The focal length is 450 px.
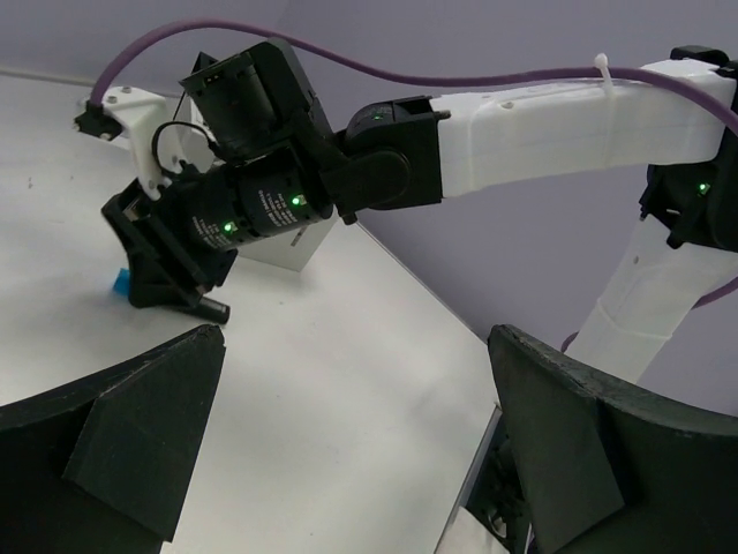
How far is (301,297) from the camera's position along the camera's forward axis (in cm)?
55.4

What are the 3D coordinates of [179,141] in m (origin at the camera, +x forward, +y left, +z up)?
(0.342, 0.147, 0.109)

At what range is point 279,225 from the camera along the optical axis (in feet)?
1.043

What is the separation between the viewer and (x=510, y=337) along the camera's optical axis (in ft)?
0.434

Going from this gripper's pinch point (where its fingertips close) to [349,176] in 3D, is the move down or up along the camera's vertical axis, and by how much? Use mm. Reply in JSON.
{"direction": "up", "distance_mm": 85}

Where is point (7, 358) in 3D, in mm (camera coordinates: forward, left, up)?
(306, 250, -51)

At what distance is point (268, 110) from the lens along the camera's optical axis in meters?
0.273

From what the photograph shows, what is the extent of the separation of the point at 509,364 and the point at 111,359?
12.95 inches

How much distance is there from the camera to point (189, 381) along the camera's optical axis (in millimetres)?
124

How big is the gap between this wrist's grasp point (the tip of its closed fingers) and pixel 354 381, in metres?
0.360

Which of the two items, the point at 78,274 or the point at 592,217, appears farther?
the point at 592,217

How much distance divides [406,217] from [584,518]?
0.751m

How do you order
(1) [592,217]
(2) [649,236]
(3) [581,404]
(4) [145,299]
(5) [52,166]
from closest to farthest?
(3) [581,404], (2) [649,236], (4) [145,299], (5) [52,166], (1) [592,217]

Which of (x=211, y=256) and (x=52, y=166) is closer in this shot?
(x=211, y=256)

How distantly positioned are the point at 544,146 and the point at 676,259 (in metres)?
0.140

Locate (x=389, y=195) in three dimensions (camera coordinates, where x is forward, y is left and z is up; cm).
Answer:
(29.5, -1.1, 5.8)

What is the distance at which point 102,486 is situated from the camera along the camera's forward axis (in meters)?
0.085

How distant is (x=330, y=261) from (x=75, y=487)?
0.583 meters

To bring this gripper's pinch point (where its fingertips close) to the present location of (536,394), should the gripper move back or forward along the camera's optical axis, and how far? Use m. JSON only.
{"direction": "back", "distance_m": 0.039}

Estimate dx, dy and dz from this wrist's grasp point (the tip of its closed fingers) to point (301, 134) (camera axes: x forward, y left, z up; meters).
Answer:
(0.127, 0.038, 0.108)

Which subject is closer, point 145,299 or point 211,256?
point 211,256

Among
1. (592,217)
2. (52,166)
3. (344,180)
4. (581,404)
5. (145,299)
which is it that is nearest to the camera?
(581,404)

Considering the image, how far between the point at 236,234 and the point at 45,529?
0.270 m

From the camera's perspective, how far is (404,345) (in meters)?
0.609

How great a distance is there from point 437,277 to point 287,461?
20.03 inches

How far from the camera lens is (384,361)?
1.829 feet

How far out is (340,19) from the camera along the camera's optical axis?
781 mm
